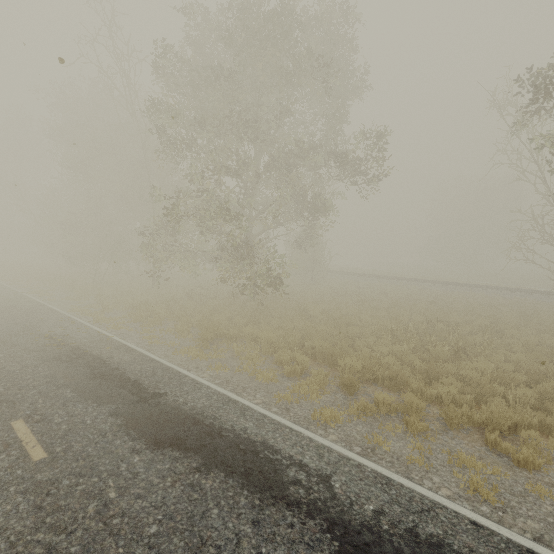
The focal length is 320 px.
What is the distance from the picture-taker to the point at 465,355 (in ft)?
36.5

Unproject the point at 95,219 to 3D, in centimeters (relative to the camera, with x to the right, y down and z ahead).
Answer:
(-1495, -474, 2621)

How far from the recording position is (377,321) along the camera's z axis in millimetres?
13622

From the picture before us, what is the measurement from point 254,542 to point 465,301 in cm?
2289

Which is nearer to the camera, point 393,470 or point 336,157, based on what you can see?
point 393,470

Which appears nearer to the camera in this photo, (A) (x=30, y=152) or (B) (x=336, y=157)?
(B) (x=336, y=157)

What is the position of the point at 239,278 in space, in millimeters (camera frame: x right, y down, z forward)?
(-1878, 70, 16038)

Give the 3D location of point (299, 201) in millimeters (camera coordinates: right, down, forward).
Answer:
(1200, -4023, 16989)

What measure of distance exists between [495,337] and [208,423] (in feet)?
40.8

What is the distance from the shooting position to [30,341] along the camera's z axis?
33.4ft

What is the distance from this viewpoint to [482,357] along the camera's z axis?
34.6ft

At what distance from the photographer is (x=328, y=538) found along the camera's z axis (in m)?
3.90

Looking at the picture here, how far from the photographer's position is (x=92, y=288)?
2028 centimetres

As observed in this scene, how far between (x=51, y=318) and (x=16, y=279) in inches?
604

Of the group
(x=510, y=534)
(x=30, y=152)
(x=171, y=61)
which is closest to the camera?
(x=510, y=534)

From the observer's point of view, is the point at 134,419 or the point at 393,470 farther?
the point at 134,419

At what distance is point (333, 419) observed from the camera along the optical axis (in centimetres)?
685

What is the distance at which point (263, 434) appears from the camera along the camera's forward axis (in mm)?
5990

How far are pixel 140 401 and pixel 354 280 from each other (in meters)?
27.5

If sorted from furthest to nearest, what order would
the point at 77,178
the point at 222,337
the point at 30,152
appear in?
1. the point at 30,152
2. the point at 77,178
3. the point at 222,337
